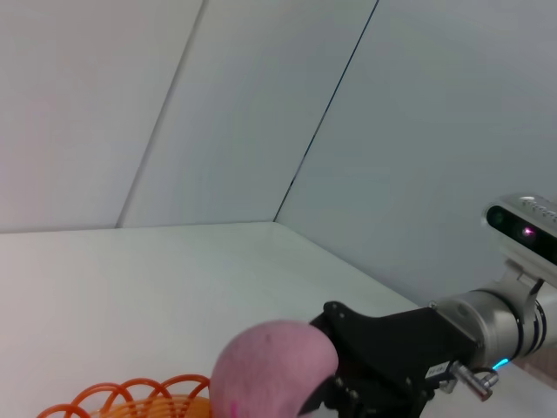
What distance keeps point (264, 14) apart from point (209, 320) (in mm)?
390

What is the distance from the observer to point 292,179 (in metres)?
0.970

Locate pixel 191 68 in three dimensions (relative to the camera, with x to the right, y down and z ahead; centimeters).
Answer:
(-9.4, -16.4, 61.1)

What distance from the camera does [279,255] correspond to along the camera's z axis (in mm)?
809

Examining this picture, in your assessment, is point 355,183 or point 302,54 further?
point 355,183

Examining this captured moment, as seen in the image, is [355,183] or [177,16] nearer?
[177,16]

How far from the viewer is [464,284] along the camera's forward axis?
84.7 cm

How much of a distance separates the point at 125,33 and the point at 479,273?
0.626m

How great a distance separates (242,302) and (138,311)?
5.51 inches

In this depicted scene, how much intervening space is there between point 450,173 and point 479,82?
146 millimetres

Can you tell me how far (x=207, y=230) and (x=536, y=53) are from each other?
54.8cm

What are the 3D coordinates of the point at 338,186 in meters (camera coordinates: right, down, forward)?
(0.117, -0.043, 0.937)

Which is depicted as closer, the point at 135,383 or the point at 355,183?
the point at 135,383

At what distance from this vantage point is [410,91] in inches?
34.39

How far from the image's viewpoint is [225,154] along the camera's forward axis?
751mm

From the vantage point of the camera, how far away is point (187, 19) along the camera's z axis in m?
0.572

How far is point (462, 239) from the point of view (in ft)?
2.775

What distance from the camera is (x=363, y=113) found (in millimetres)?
911

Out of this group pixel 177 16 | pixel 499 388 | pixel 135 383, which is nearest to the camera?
pixel 135 383

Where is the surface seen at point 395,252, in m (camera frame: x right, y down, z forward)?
(0.207, 0.070, 0.895)

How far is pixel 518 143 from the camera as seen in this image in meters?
0.802

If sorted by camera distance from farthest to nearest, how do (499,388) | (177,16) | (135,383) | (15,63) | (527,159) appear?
1. (527,159)
2. (499,388)
3. (177,16)
4. (15,63)
5. (135,383)

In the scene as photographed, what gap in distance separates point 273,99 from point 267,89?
0.093 ft
